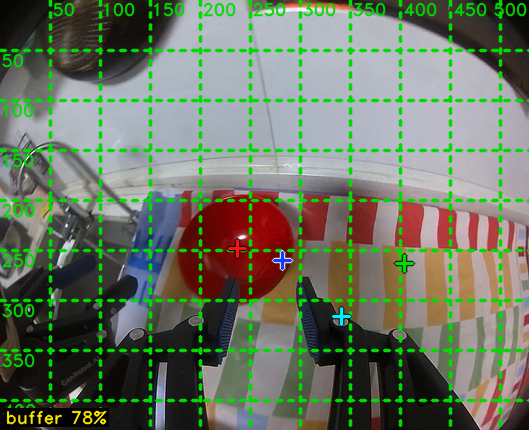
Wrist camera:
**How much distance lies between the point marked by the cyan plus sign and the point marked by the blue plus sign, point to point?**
Just about 11.1 cm.

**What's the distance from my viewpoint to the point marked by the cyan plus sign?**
It's about 7.7 cm away.

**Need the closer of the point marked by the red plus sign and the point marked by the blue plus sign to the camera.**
The point marked by the blue plus sign is nearer.

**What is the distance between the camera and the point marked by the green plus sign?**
The depth is 21.0 cm.

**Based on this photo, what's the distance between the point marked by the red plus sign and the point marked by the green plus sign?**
Approximately 20.8 cm.

